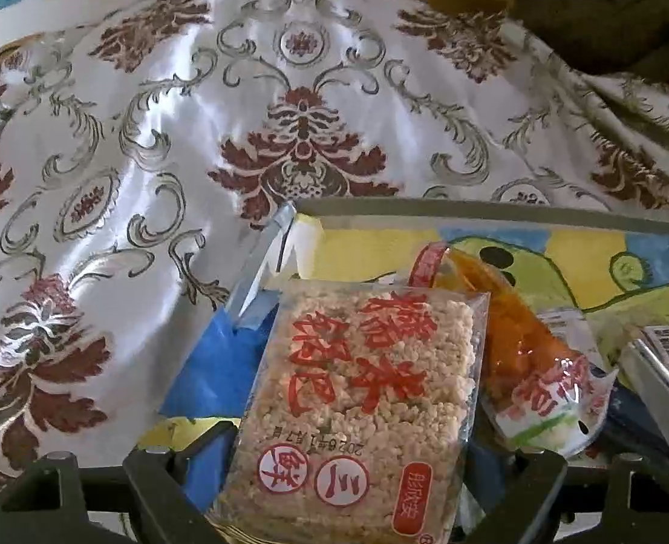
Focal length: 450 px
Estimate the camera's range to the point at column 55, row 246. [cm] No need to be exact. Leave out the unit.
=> 30
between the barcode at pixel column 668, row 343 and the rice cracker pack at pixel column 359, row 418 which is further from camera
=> barcode
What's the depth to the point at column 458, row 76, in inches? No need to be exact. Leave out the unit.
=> 18
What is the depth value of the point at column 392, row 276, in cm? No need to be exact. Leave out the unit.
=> 31
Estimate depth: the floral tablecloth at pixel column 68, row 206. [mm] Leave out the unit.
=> 333
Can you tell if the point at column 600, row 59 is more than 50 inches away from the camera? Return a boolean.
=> false
